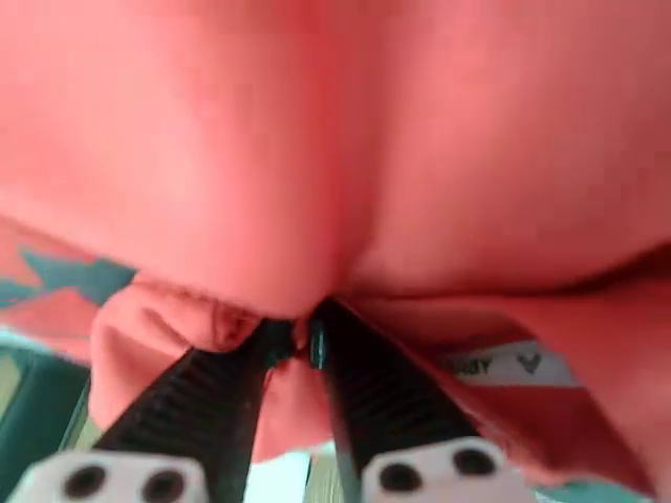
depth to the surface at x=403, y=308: 11.3 centimeters
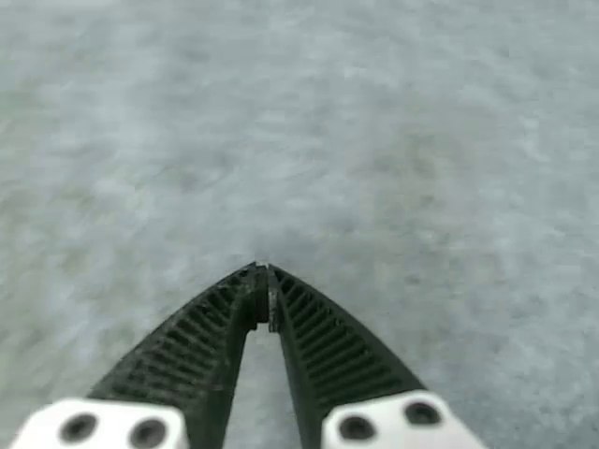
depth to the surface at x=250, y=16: 19.4 centimeters
